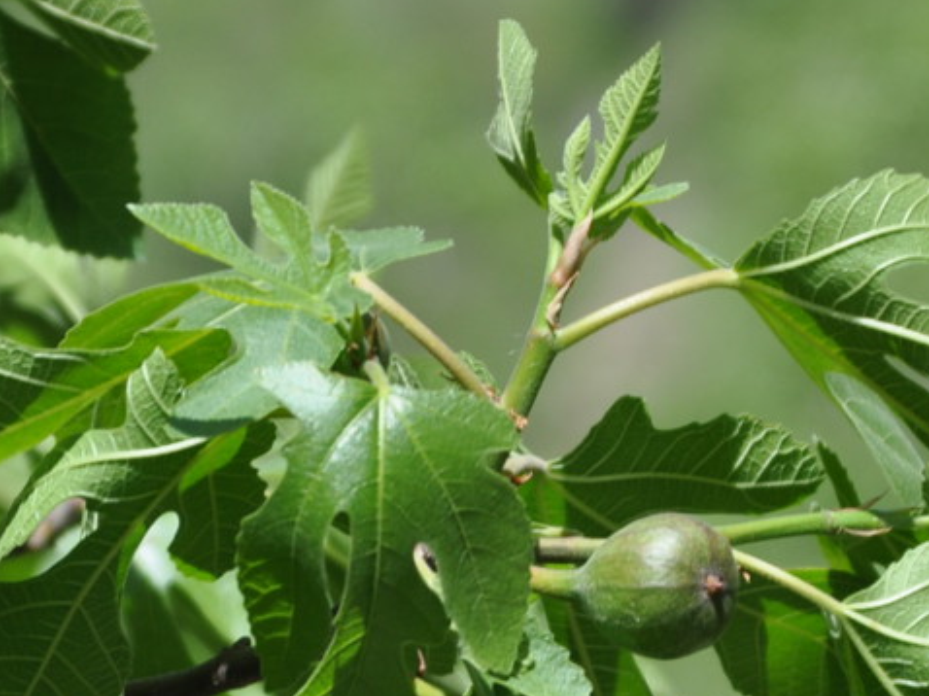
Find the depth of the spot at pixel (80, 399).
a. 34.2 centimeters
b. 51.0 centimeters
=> b. 51.0 centimeters
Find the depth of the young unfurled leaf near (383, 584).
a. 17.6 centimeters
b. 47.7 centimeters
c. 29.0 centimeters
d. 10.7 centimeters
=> b. 47.7 centimeters
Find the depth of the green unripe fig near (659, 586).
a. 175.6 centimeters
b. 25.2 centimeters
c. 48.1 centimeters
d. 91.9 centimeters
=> c. 48.1 centimeters
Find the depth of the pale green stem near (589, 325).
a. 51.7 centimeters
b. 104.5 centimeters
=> a. 51.7 centimeters
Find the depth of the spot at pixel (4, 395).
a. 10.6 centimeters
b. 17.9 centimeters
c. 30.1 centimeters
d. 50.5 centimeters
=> d. 50.5 centimeters
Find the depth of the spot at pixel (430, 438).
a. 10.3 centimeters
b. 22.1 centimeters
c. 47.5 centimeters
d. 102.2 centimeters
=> c. 47.5 centimeters
